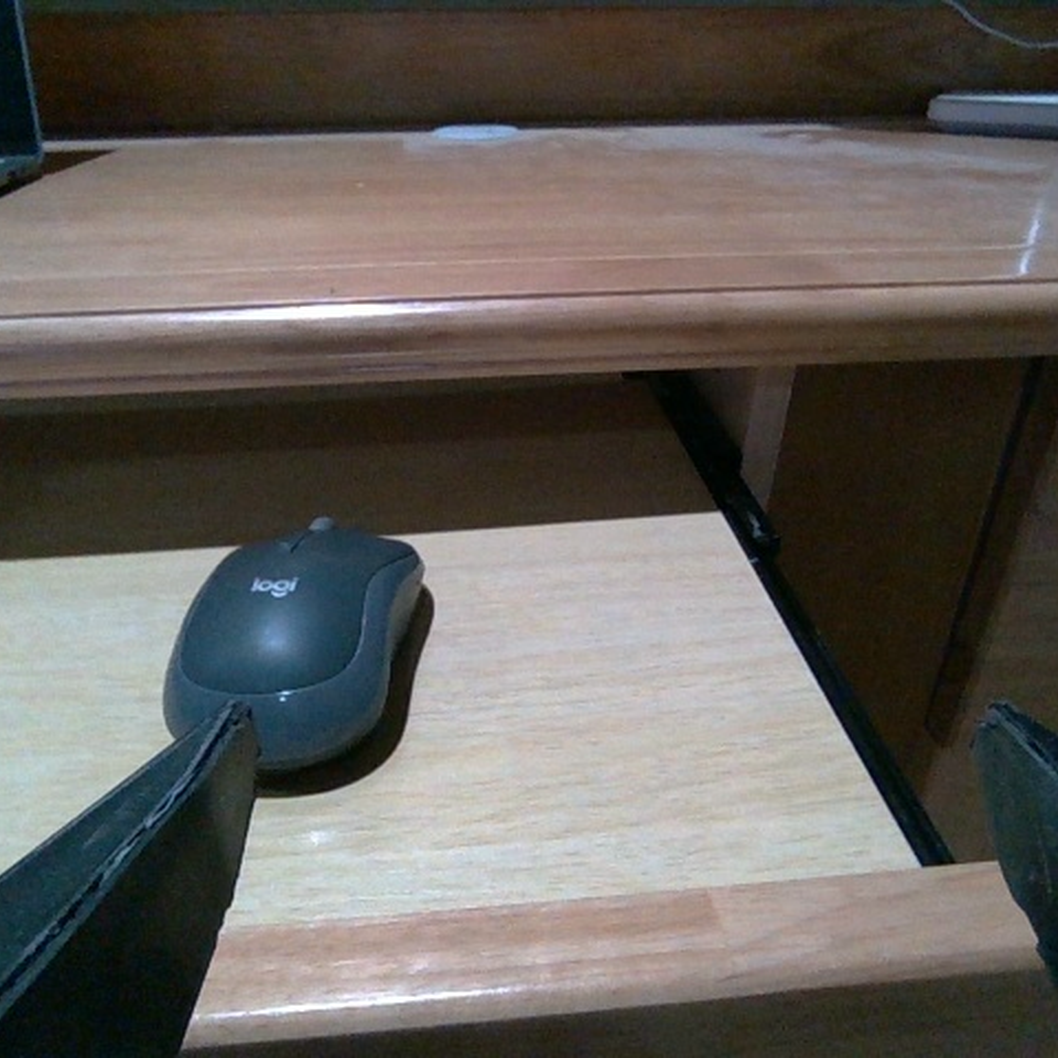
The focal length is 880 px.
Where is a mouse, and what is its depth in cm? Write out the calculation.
Pixel: (298, 640)
Opposite edges: (190, 608), (388, 675)
Span in the image = √((388 - 190)² + (675 - 608)²) = 209 px
Real span ≈ 5.2 cm
Distance from the camera = focal length × real span / span in the image = 880 × 5.2 / 209 = 21.9 cm
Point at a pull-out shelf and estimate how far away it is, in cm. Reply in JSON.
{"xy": [580, 664], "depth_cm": 24.7}
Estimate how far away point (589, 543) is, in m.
0.301
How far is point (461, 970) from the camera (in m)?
0.149
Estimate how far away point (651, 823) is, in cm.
19.9
